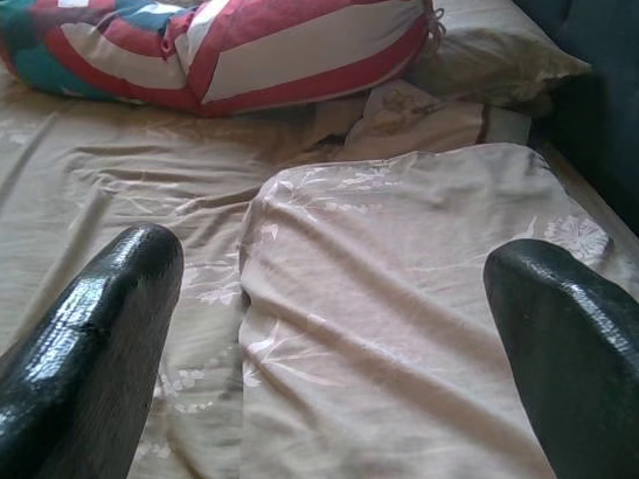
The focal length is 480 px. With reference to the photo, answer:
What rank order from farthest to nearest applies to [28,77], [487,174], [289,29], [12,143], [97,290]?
[28,77], [12,143], [289,29], [487,174], [97,290]

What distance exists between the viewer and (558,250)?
9.1 centimetres

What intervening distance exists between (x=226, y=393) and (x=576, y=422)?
41.5cm

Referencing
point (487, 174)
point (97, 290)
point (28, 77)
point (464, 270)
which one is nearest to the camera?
point (97, 290)

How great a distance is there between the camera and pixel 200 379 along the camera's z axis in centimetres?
45.9

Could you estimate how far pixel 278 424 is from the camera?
342 mm

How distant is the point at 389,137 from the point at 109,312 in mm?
738

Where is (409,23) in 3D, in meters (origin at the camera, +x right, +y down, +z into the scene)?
(0.126, -0.303, 0.657)

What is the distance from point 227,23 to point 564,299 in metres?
0.784

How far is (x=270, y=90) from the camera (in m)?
0.773

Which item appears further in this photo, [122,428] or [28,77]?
[28,77]

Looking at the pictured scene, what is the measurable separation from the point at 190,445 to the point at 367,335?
18.2 centimetres

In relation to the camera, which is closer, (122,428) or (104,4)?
(122,428)

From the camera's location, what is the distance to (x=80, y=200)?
68.3 centimetres

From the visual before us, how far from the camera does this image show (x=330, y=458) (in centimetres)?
31.2

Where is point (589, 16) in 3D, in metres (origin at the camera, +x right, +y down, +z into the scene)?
(0.438, -0.362, 0.769)

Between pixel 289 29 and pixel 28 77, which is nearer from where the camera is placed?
pixel 289 29

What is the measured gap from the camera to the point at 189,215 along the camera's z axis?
671 millimetres

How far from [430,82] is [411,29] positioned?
0.380ft

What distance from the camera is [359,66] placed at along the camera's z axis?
69.4 centimetres

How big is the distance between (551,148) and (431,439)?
0.707 meters

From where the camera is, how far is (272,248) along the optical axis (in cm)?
50.6

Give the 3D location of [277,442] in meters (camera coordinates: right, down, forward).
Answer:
(-0.030, 0.143, 0.332)
